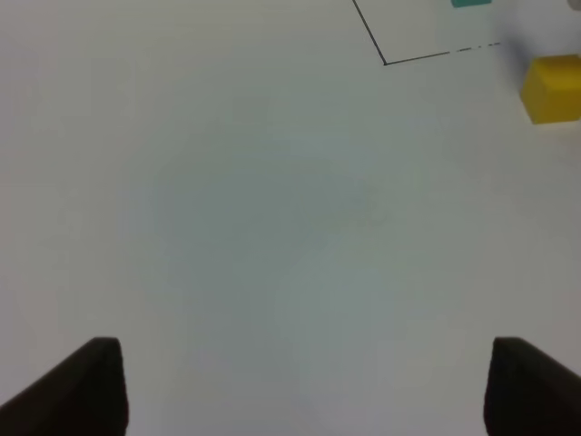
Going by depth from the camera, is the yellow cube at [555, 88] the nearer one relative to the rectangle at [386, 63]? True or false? True.
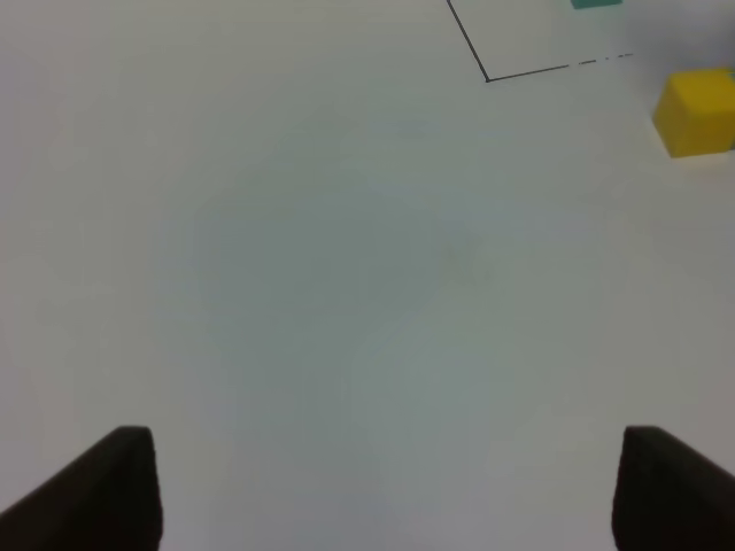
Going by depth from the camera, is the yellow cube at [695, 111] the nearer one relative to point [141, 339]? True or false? False.
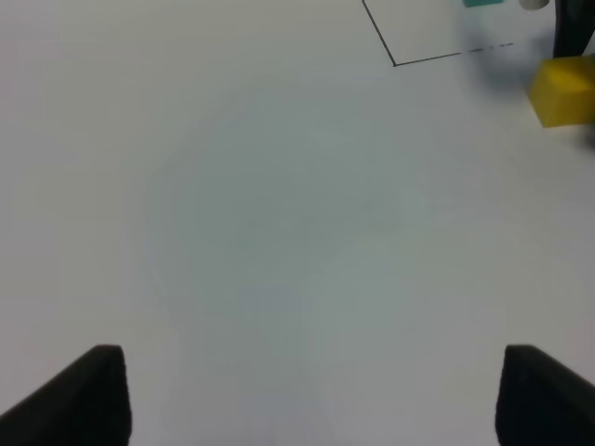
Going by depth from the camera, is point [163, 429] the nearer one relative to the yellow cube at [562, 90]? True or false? True.
